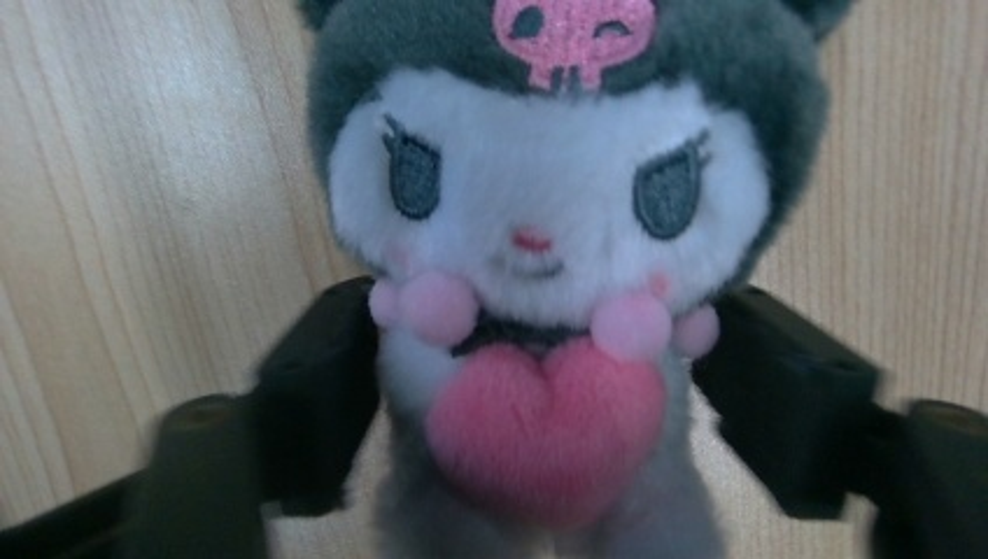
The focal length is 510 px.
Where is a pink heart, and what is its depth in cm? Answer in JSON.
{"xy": [544, 427], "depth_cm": 5.4}
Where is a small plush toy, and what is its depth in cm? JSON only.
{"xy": [565, 143], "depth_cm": 5.4}
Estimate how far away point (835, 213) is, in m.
0.108
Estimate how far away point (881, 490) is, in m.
0.061
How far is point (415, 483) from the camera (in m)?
0.061
